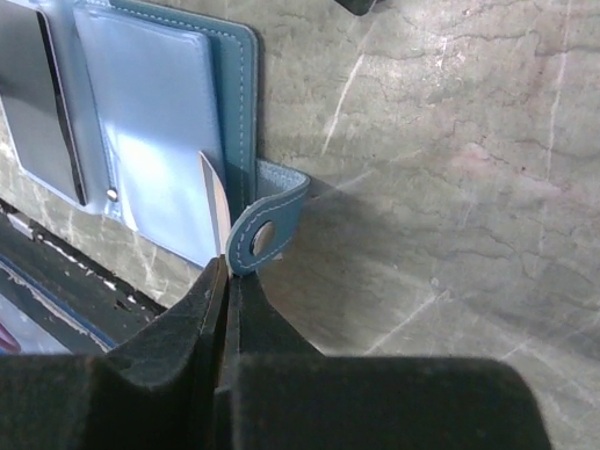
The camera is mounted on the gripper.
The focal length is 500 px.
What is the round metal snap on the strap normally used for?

It is normally used to fasten the strap so that the item stays closed.

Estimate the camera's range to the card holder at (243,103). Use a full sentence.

The card holder at (243,103) is at a depth of 0.145 m.

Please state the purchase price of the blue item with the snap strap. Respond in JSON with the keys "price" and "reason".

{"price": null, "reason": "The purchase price cannot be determined from the photo."}

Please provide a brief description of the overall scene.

A blue item with stitched edges and clear plastic sleeves lies open on a grey-brown, marble-patterned surface. The dark jaws of a gripper extend from the bottom of the view towards its strap. A worn, dark edge is visible at the lower left.

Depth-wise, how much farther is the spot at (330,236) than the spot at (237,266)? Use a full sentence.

The difference in camera distance, the spot at (330,236) minus the spot at (237,266), is 0.032 m.

